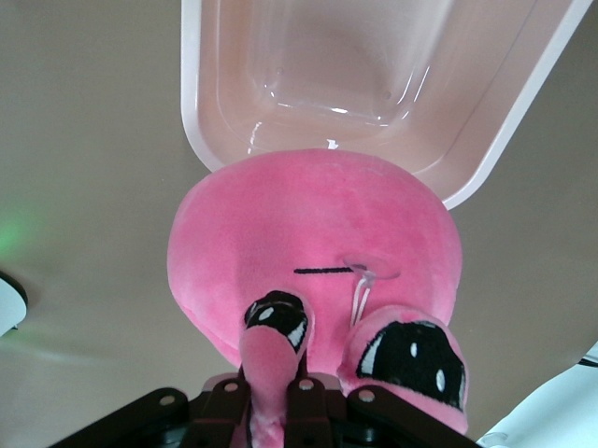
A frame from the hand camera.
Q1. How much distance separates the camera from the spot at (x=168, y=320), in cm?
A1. It's 61 centimeters away.

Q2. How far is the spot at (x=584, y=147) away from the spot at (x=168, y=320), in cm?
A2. Straight line: 64 centimeters.

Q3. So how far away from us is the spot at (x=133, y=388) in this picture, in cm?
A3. About 74 centimeters from the camera.

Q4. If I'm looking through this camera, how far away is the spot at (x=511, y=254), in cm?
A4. I'd estimate 51 centimeters.

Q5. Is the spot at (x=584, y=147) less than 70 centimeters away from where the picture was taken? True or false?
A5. true

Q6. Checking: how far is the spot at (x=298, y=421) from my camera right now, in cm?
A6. About 9 centimeters.

